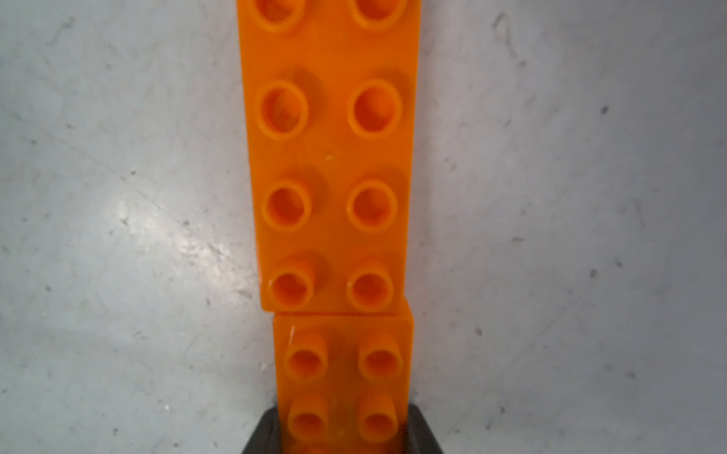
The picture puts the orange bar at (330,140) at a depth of 6.4 cm.
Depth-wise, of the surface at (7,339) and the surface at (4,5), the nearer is the surface at (4,5).
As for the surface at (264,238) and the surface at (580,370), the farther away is the surface at (580,370).
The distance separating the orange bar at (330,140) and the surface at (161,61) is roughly 3.9 cm.
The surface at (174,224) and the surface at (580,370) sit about 10.9 cm from each other.
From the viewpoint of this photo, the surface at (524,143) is 7.6 cm away.
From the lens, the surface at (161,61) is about 6.9 cm away.
